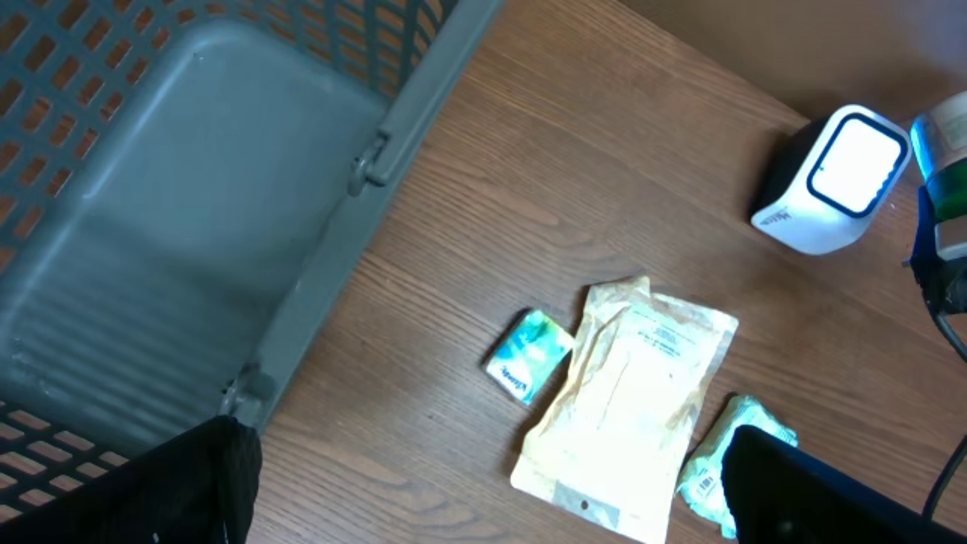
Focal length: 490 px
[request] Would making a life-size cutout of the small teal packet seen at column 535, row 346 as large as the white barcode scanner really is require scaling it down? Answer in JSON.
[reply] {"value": "no"}
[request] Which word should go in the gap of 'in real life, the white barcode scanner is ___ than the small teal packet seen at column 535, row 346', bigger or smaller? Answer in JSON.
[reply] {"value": "bigger"}
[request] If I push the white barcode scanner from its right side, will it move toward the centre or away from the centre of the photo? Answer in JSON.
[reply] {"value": "toward the centre"}
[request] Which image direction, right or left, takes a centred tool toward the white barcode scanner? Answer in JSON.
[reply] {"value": "right"}
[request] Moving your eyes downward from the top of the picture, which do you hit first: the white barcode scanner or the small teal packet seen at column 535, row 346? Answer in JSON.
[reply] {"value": "the white barcode scanner"}
